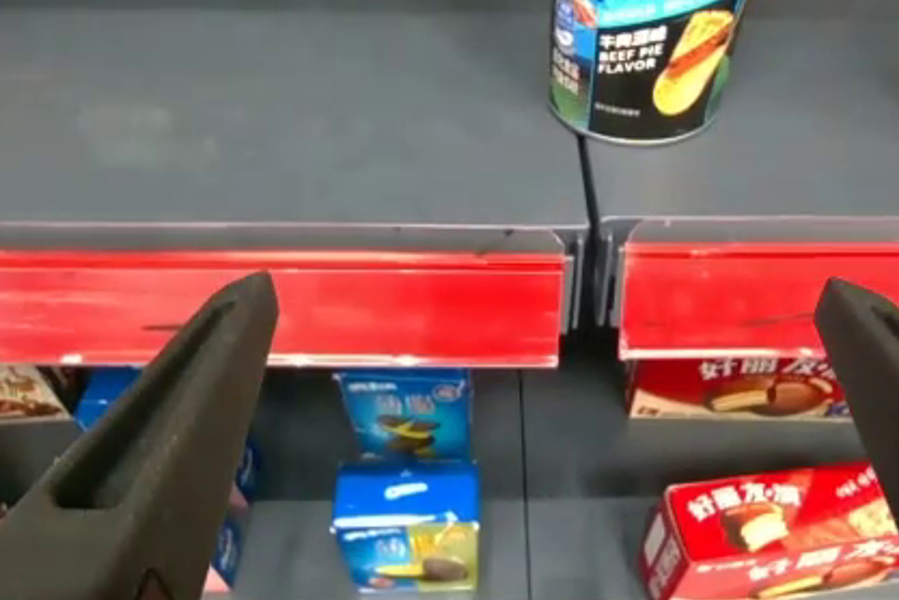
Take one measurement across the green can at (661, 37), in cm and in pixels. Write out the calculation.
Actual size ≈ 6.2 cm
Edges: (552, 37), (734, 37)
Apparent size = 734 - 552 = 182 px
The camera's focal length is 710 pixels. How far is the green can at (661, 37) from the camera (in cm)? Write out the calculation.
Depth = focal length · actual size / apparent size = 710 · 6.2 / 182 = 24.2 cm
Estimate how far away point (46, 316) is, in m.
0.238
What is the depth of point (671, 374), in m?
0.606
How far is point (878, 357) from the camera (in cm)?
10.2
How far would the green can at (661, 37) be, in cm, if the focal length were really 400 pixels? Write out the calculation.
Depth = focal length · actual size / apparent size = 400 · 6.2 / 182 = 13.6 cm
